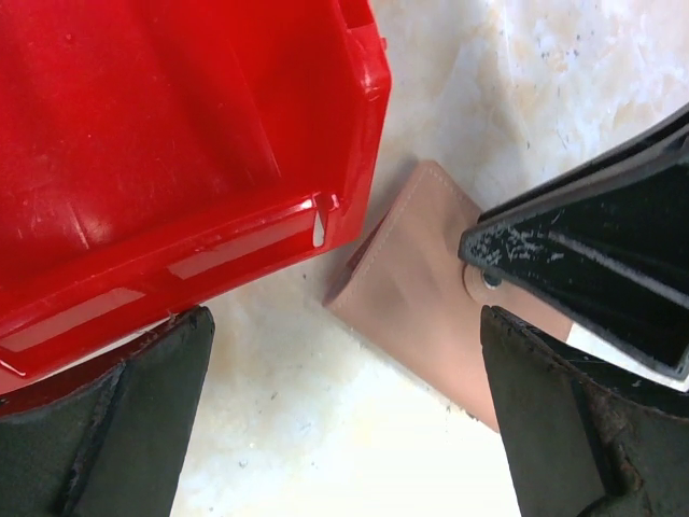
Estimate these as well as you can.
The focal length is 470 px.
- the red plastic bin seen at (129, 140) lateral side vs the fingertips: left
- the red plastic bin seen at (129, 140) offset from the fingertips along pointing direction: 0.049 m
